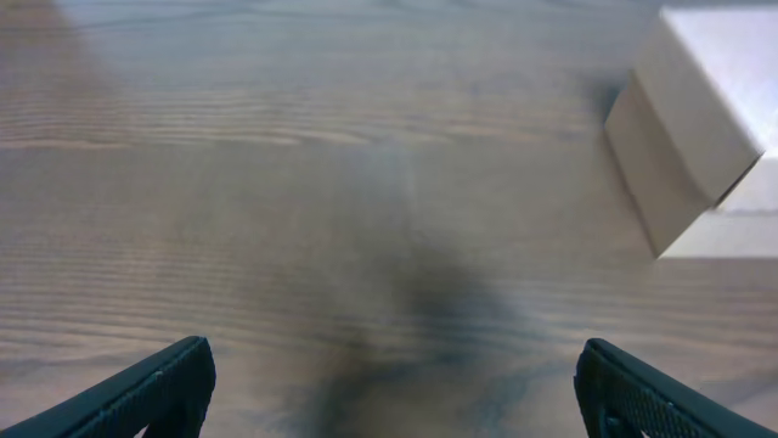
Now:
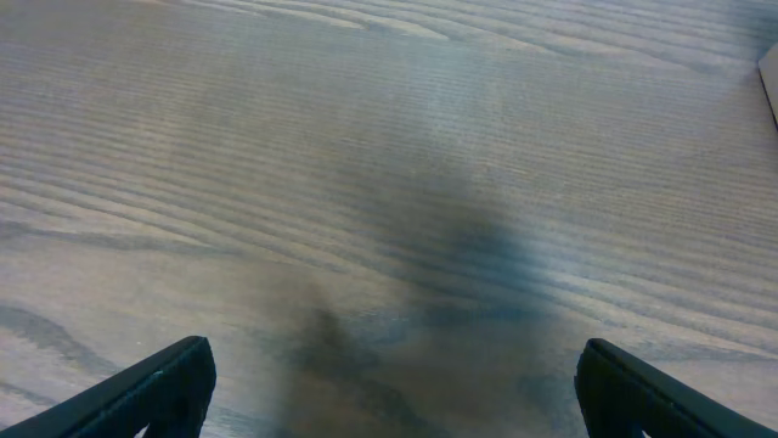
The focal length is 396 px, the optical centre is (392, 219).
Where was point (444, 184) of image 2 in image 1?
[380, 263]
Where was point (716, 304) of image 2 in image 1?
[594, 321]
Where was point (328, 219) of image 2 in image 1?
[293, 309]
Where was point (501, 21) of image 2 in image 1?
[410, 120]
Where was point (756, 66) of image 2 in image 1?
[603, 128]
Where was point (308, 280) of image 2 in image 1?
[283, 362]
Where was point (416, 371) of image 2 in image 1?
[376, 419]
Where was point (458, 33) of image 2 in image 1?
[377, 136]
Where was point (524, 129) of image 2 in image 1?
[437, 207]
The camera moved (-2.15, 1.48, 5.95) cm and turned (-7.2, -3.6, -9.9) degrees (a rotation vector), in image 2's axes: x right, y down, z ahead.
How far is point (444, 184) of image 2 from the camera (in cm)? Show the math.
In image 1: (380, 263)
Lens distortion: small
Corrected for the turn = (380, 263) rotated by (7.2, 3.6, 9.9) degrees = (402, 213)
Shift in x = 402 - 444 = -42 px
Pixels from centre = 402 - 392 = 10 px
Depth = (focal length · move right - pixels from centre · move ahead) / shift = (396 · (-2.15) - 10 · 5.95) / (-42) = (-851.4 - 59.5) / (-42) = -910.9 / (-42) = 21.7 cm
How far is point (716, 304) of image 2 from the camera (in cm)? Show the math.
In image 1: (594, 321)
Lens distortion: small
Corrected for the turn = (594, 321) rotated by (7.2, 3.6, 9.9) degrees = (603, 307)
Shift in x = 603 - 716 = -113 px
Pixels from centre = 603 - 392 = 211 px
Depth = (focal length · move right - pixels from centre · move ahead) / shift = (396 · (-2.15) - 211 · 5.95) / (-113) = (-851.4 - 1255.45) / (-113) = -2106.85 / (-113) = 18.6 cm
